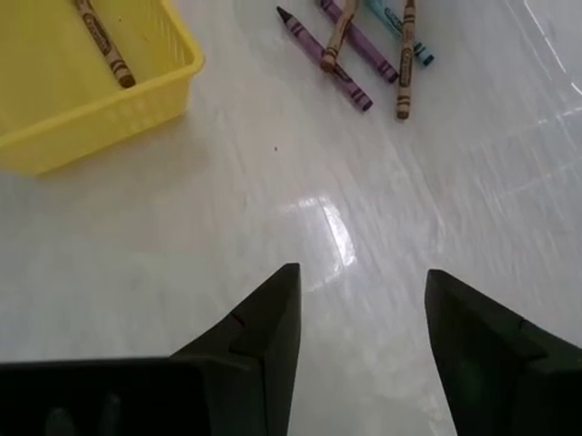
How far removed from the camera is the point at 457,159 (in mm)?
263

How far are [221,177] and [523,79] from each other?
0.804ft

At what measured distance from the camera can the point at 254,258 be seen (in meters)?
0.232

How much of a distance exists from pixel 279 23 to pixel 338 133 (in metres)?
0.090

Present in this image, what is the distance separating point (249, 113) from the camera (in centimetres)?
25.4

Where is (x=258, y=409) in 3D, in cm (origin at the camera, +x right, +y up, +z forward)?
(-0.5, -3.1, 6.2)

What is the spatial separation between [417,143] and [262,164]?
0.356ft

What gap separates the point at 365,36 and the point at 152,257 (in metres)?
0.202

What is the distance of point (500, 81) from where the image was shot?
284 mm

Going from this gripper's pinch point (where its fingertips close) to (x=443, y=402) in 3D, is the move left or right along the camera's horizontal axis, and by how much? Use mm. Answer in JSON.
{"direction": "right", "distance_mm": 70}

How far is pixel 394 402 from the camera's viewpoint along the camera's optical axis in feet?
0.731

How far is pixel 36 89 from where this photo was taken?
23.8 centimetres

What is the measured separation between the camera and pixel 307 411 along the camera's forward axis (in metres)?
0.217

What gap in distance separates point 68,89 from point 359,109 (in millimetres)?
178

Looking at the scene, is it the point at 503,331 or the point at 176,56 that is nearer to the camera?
the point at 503,331

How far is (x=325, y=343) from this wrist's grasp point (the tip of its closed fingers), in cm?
13.3

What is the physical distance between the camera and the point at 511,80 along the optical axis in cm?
28.6

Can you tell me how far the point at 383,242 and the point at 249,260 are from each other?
0.085m

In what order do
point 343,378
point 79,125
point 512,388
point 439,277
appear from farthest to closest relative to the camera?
point 343,378
point 79,125
point 439,277
point 512,388

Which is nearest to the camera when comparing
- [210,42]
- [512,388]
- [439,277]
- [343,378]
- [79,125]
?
[512,388]

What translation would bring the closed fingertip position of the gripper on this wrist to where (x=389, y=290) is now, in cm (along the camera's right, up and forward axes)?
(4.1, -2.6, 13.2)

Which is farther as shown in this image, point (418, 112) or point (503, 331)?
point (418, 112)

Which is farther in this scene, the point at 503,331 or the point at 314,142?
the point at 314,142

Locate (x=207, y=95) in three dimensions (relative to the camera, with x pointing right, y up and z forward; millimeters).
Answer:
(-52, 78, 253)

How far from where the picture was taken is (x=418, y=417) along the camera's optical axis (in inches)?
8.70

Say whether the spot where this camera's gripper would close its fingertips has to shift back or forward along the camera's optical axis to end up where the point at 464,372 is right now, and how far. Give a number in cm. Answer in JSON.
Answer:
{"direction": "back", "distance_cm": 3.2}

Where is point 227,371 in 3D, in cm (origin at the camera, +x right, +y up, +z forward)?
(-0.8, -1.9, 4.8)
